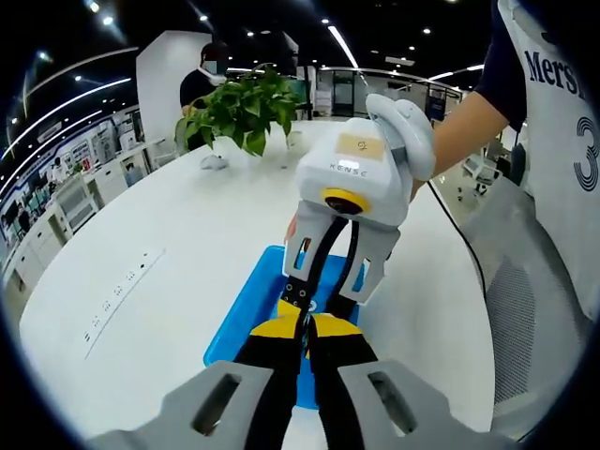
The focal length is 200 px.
Q: Quick one: depth of the point at (x=386, y=347)?
(1) 0.095 m
(2) 0.181 m
A: 2
Q: Distance of the potted plant seen at (x=245, y=110) from camera < 0.7 m?
(1) Yes
(2) No
A: 1
Q: For the point at (x=142, y=187) and the point at (x=232, y=237), how much farther from the camera is the first?
(1) 0.385 m
(2) 0.551 m
(3) 0.269 m
A: 3
Q: Which one is less deep in the scene, the point at (x=198, y=227) or the point at (x=266, y=94)?
(1) the point at (x=198, y=227)
(2) the point at (x=266, y=94)
A: 1
Q: Can you tell how far the point at (x=393, y=107) is from the camera?
(1) 0.049 m
(2) 0.093 m
A: 2
